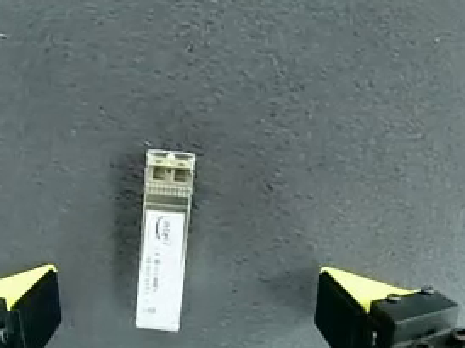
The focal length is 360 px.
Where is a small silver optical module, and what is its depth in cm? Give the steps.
Pixel: (172, 168)
Edges: (142, 238), (186, 242)
Size in the image = √((186 − 142)² + (242 − 238)²) = 44 px
True size ≈ 1.3 cm
Depth = focal length × true size / size in the image = 360 × 1.3 / 44 = 10.6 cm
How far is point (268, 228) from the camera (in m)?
0.107
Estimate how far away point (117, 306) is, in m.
0.106
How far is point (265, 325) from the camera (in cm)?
10.5
